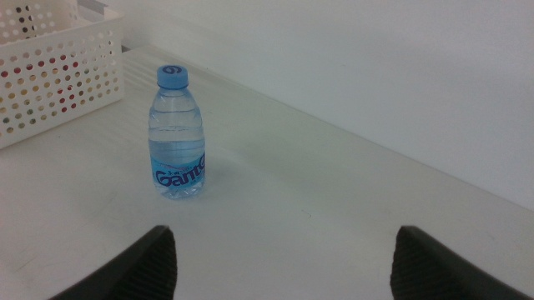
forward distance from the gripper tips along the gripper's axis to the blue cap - 28.3 centimetres
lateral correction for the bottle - Left
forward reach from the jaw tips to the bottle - 29.5 centimetres
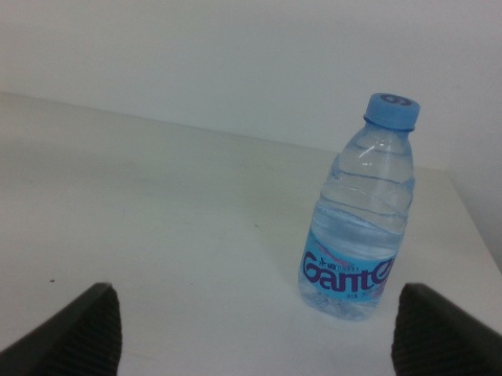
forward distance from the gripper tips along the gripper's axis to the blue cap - 18.8 centimetres
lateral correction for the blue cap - Right
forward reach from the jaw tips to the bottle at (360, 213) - 19.0 centimetres
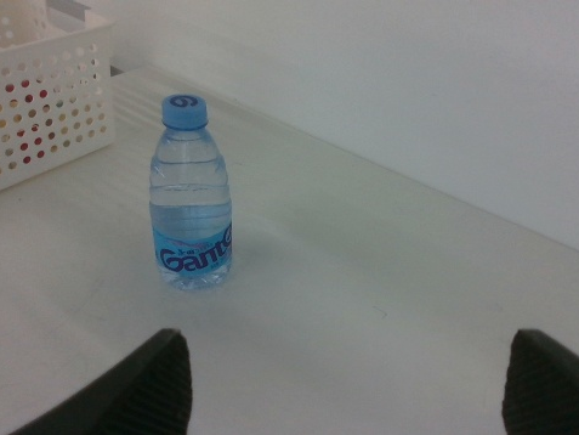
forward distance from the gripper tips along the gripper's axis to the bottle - 29.1 centimetres
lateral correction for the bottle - Left
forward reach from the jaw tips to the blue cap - 28.6 centimetres
